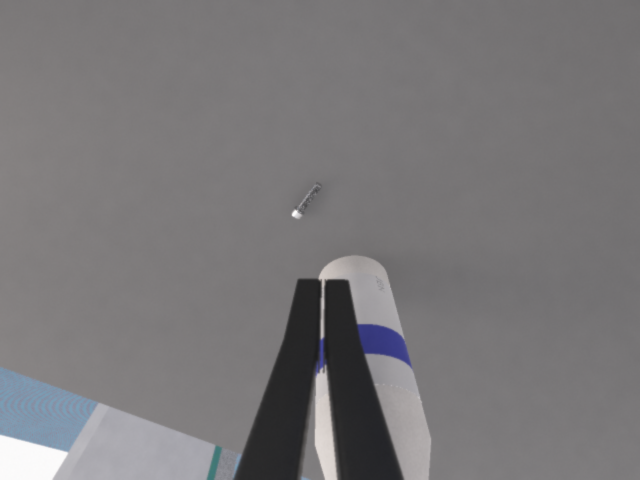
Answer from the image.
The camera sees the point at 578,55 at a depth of 4 inches.
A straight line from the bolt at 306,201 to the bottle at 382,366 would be 3 inches long.
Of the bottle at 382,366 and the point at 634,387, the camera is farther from the point at 634,387.
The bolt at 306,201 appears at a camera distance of 5 inches.
